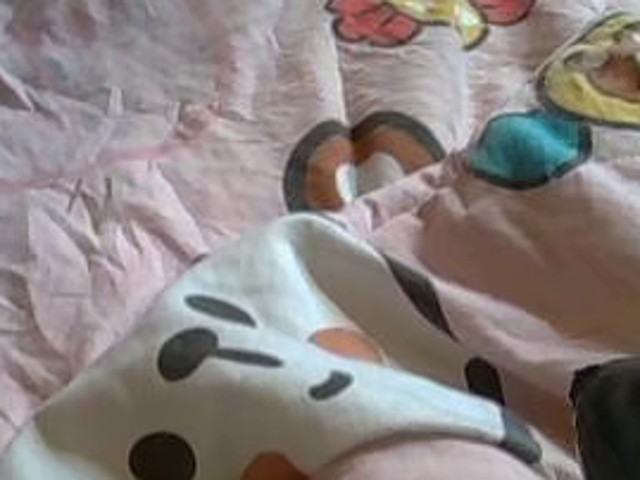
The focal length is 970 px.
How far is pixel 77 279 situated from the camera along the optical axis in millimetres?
367

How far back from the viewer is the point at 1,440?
1.015 ft

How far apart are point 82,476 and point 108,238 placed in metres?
0.14

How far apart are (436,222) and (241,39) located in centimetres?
19.2

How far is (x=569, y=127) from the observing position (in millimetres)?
335

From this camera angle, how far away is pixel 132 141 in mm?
430

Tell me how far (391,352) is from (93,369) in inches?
3.66

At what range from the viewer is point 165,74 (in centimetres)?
46.3

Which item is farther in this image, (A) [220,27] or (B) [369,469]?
(A) [220,27]

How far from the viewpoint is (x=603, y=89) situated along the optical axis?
0.34m

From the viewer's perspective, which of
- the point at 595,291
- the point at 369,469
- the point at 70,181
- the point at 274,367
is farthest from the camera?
the point at 70,181

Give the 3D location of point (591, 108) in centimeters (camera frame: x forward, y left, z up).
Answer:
(33.9, -9.1, 4.4)

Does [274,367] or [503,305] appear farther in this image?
[503,305]

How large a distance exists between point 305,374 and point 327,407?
1.4 cm

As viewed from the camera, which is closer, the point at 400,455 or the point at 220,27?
the point at 400,455

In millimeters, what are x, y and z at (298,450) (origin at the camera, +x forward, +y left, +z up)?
(242, 6, -55)

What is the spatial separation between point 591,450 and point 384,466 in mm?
128

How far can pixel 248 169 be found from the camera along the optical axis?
420mm

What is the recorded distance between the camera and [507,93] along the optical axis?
0.46 m

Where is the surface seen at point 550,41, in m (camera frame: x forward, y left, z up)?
(0.485, -0.110, 0.095)

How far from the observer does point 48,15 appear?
46.4 centimetres

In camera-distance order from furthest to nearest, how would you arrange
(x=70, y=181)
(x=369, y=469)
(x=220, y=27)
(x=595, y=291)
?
(x=220, y=27) → (x=70, y=181) → (x=595, y=291) → (x=369, y=469)

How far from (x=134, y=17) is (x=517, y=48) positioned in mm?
188
